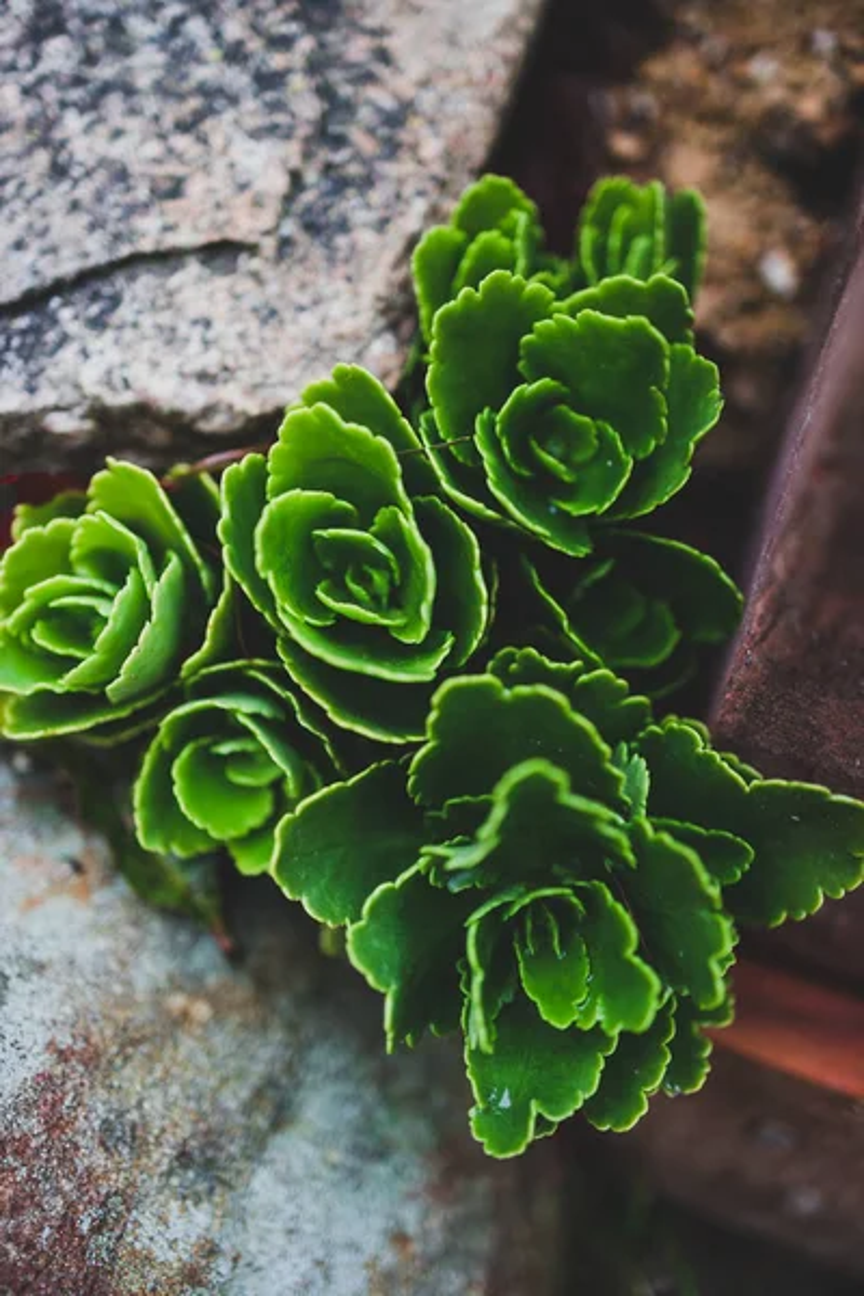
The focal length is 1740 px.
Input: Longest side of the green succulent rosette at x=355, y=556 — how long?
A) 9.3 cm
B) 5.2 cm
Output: B
